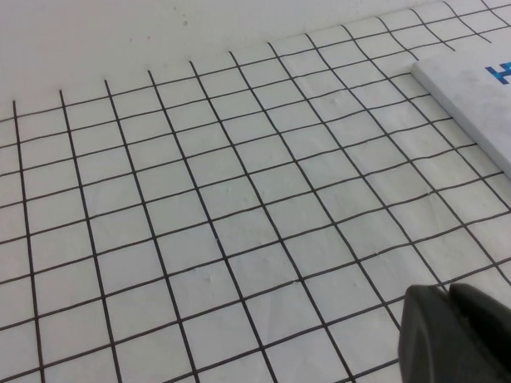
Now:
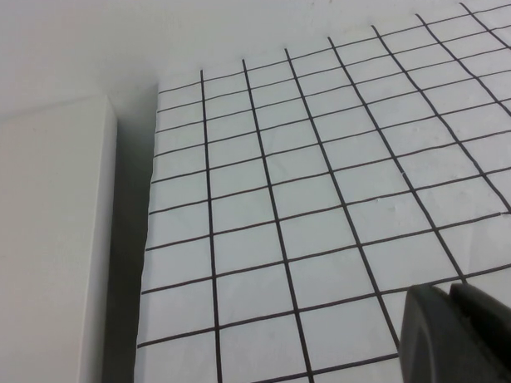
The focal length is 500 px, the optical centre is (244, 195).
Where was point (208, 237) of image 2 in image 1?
[31, 320]
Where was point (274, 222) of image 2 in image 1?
[100, 299]
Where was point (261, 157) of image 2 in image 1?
[85, 220]
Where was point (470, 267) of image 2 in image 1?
[268, 337]
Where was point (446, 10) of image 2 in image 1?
[256, 50]
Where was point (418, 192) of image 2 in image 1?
[229, 260]
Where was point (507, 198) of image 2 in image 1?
[298, 265]
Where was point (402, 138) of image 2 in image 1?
[217, 199]
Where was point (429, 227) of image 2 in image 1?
[238, 297]
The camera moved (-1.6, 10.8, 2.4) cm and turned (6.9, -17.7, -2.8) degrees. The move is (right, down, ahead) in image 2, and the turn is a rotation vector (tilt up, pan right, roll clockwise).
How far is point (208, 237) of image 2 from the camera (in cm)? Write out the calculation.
In image 1: (31, 320)
Lens distortion: small
Without the rotation = (31, 320) rotated by (-6.9, 17.7, 2.8) degrees = (186, 367)
Shift in y = 367 − 237 = 130 px
Pixels from centre = 367 − 195 = 172 px
Depth = (focal length × move down − pixels from centre × move ahead) ÷ shift = (500 × 10.8 − 172 × 2.4) ÷ 130 = (5400 − 412.8) ÷ 130 = 4987.2 ÷ 130 = 38.4 cm
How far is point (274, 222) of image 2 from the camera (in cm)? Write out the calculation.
In image 1: (100, 299)
Lens distortion: small
Without the rotation = (100, 299) rotated by (-6.9, 17.7, 2.8) degrees = (250, 355)
Shift in y = 355 − 222 = 133 px
Pixels from centre = 355 − 195 = 160 px
Depth = (focal length × move down − pixels from centre × move ahead) ÷ shift = (500 × 10.8 − 160 × 2.4) ÷ 133 = (5400 − 384) ÷ 133 = 5016 ÷ 133 = 37.7 cm
